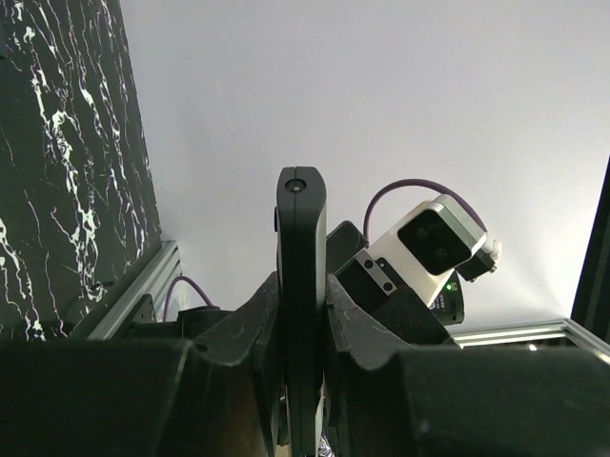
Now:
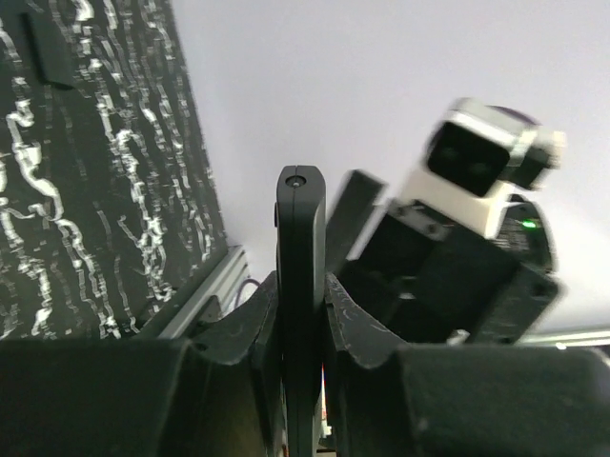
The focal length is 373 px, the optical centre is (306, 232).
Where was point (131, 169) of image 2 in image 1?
[66, 156]
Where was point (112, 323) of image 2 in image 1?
[39, 327]
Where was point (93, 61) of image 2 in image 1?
[28, 29]
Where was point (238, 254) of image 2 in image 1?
[172, 250]
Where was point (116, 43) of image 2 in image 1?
[55, 12]
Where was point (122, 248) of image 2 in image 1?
[53, 244]
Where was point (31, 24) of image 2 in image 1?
out of view
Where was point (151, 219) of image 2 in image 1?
[85, 211]
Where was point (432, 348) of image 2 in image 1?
on the gripper
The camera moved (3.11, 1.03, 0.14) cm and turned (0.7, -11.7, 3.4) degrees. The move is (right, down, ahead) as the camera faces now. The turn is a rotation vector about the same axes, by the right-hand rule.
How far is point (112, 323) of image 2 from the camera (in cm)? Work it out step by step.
In image 1: (39, 327)
Lens distortion: small
Without the rotation = (39, 327) rotated by (-0.7, 11.7, -3.4) degrees = (145, 333)
Disparity in x = 145 - 112 = 33 px
Pixels from centre = 145 - 306 = -161 px
Depth = (focal length · move right - pixels from centre · move ahead) / disparity = (373 · 3.11 - (-161) · 0.14) / 33 = (1160.03 - (-22.54)) / 33 = 1182.57 / 33 = 35.8 cm
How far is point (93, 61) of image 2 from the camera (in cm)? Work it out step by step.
In image 1: (28, 29)
Lens distortion: small
Without the rotation = (28, 29) rotated by (-0.7, 11.7, -3.4) degrees = (124, 71)
Disparity in x = 124 - 93 = 31 px
Pixels from centre = 124 - 306 = -182 px
Depth = (focal length · move right - pixels from centre · move ahead) / disparity = (373 · 3.11 - (-182) · 0.14) / 31 = (1160.03 - (-25.48)) / 31 = 1185.51 / 31 = 38.2 cm
